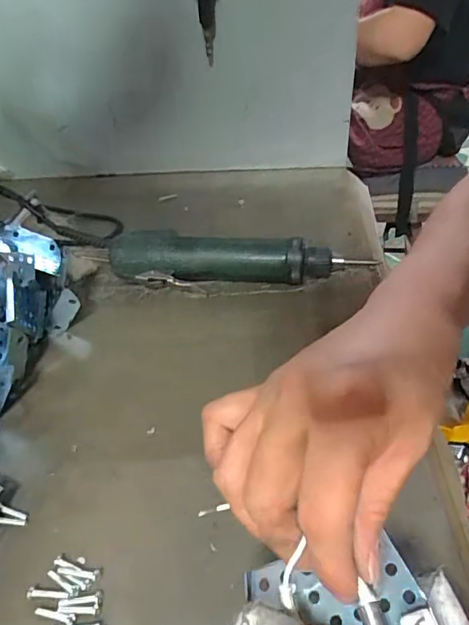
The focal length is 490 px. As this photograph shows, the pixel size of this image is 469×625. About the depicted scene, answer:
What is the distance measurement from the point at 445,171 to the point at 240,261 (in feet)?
2.70

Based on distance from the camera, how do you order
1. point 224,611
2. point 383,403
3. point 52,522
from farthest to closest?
point 52,522 > point 224,611 > point 383,403

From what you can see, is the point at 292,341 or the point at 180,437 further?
the point at 292,341

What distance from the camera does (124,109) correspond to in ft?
1.93

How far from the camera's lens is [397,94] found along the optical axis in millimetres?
995

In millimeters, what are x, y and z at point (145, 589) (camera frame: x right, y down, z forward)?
(-49, 152, 268)

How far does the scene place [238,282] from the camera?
0.46 m

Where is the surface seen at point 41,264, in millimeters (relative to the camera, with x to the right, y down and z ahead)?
(-186, -46, 477)

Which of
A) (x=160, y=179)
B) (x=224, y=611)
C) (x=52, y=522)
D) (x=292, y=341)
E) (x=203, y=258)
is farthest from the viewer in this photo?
(x=160, y=179)

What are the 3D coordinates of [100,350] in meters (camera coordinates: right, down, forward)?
(-0.113, 0.032, 0.414)

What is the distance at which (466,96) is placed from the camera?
1.01 m

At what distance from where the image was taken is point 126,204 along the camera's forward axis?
2.050 ft

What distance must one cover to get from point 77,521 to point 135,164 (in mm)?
481

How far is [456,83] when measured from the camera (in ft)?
3.30

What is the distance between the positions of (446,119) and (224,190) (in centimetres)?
66.6

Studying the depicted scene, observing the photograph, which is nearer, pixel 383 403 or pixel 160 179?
pixel 383 403

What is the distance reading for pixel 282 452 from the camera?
18.1 cm

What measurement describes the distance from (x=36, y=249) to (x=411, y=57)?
748 mm

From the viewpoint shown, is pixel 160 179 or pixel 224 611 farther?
pixel 160 179

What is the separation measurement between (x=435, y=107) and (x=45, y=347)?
93.0 centimetres

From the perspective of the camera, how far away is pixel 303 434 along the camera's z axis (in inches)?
7.08

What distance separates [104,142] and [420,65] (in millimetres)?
634

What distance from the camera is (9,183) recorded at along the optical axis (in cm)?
67.3
